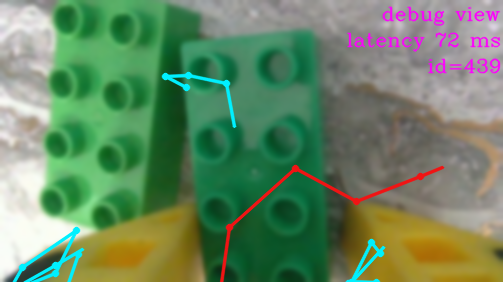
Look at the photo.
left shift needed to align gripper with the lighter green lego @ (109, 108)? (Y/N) Y
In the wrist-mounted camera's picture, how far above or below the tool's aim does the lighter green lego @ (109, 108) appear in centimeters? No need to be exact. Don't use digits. up three centimetres
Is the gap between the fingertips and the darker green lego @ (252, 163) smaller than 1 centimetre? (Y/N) N
